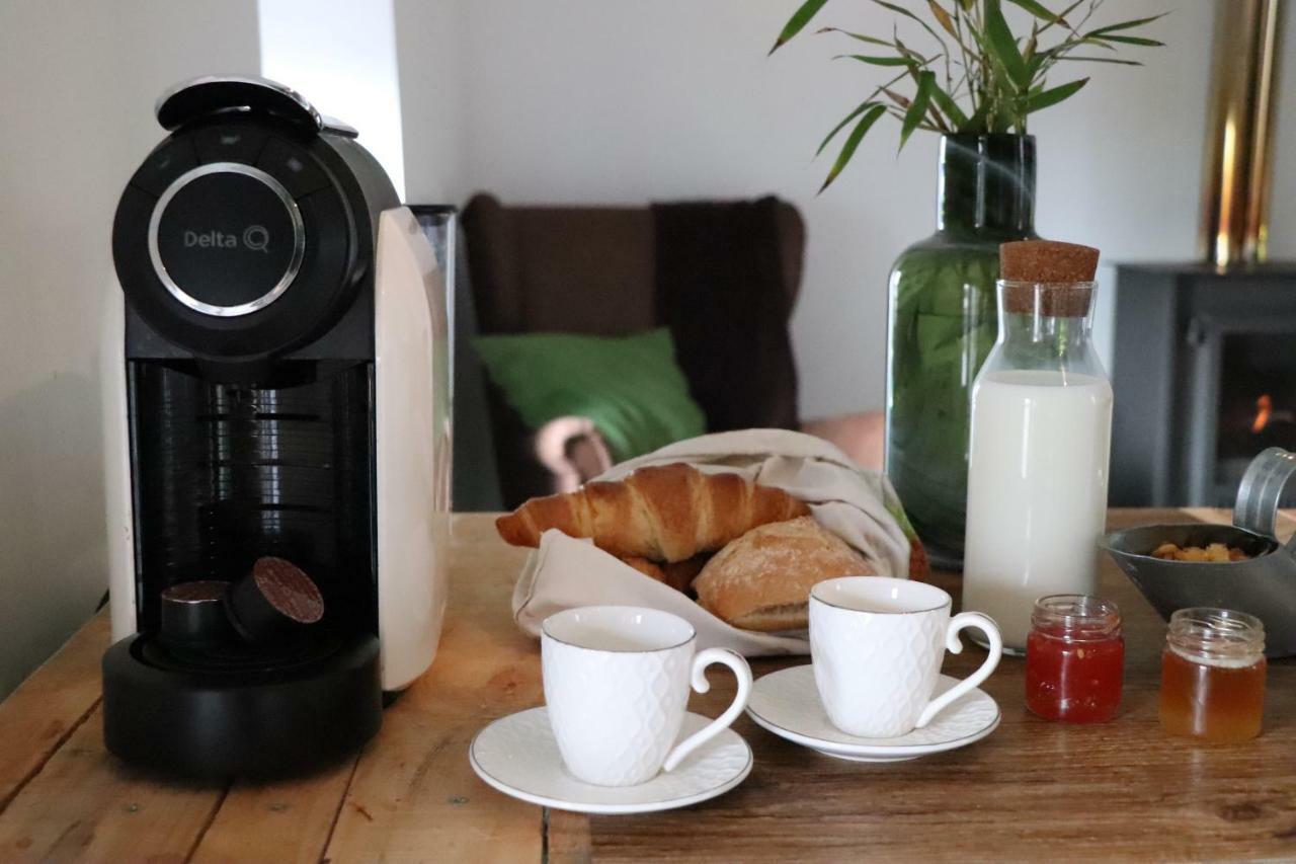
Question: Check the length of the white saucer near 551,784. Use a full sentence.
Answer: Taking its longest dimension, the white saucer near 551,784 measures about 118 mm.

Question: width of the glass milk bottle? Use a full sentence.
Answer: Measured across, the glass milk bottle comes to 69 mm.

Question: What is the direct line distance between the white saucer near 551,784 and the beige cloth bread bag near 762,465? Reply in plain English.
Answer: Straight-line distance, the white saucer near 551,784 to the beige cloth bread bag near 762,465: 318 mm.

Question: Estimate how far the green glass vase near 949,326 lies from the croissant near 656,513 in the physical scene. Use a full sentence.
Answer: The Euclidean distance from the croissant near 656,513 to the green glass vase near 949,326 measures 223 mm.

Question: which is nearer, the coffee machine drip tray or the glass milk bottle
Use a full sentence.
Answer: From the camera's viewpoint, the closer of the coffee machine drip tray and the glass milk bottle is the coffee machine drip tray.

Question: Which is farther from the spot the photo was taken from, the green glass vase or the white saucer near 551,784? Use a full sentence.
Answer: Comparing how far the green glass vase and the white saucer near 551,784 are from the camera, the farther is the green glass vase.

